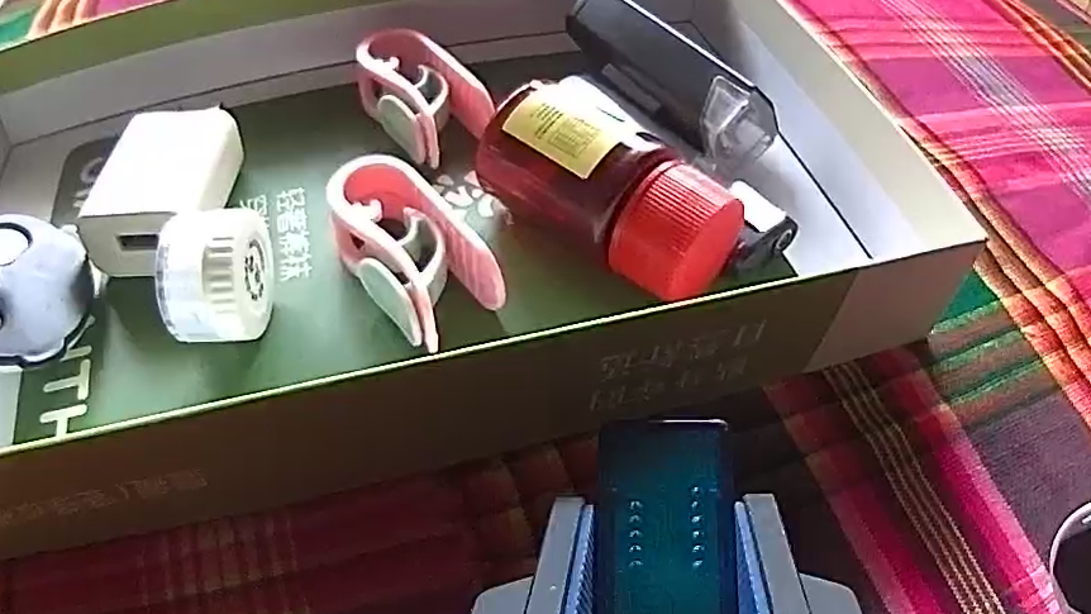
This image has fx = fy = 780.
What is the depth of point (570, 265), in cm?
17.8
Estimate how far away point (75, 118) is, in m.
0.184
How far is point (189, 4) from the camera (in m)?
0.181
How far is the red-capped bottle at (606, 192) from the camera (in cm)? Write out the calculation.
Real size ≈ 2.8 cm
Edge pixels: (572, 240), (650, 134)
Size in pixels = √((650 − 572)² + (240 − 134)²) = 132 px
Distance = focal length × real size / size in pixels = 780 × 2.8 / 132 = 16.5 cm
